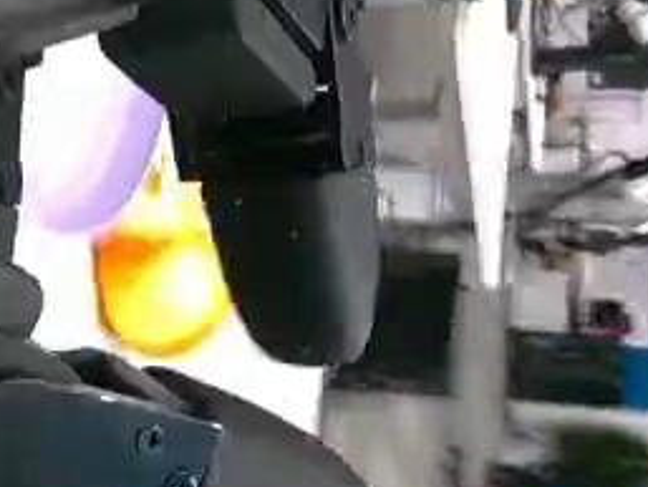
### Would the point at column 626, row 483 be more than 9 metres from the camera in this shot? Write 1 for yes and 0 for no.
0

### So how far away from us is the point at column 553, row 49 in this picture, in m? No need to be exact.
2.89

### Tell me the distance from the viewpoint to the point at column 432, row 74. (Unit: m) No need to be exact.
1.45

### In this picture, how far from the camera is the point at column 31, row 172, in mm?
371

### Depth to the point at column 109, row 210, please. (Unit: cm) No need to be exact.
39

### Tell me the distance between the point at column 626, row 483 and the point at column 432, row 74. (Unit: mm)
4112

